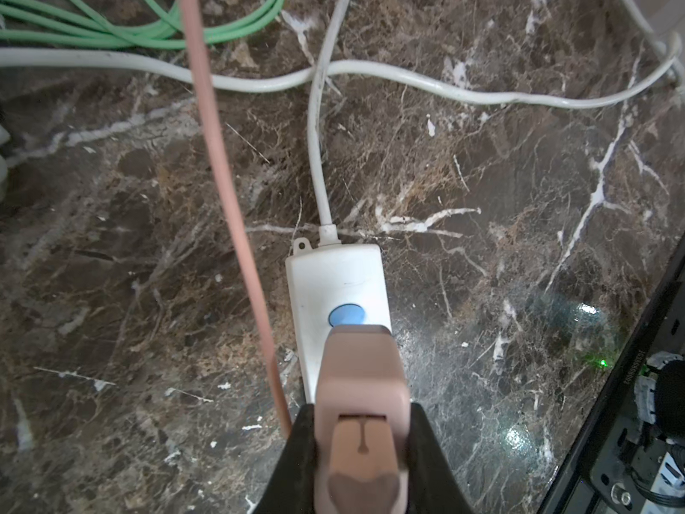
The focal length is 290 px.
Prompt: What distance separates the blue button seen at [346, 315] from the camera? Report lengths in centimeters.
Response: Around 15.4 centimeters.

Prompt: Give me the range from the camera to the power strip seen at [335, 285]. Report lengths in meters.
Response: Around 0.154 meters.

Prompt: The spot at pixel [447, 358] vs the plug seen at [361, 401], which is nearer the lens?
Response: The plug seen at [361, 401].

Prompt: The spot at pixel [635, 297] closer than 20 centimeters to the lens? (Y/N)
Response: N.

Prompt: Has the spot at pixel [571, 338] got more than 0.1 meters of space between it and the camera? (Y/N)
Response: Y.

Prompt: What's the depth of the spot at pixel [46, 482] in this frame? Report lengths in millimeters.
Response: Around 146 millimeters.

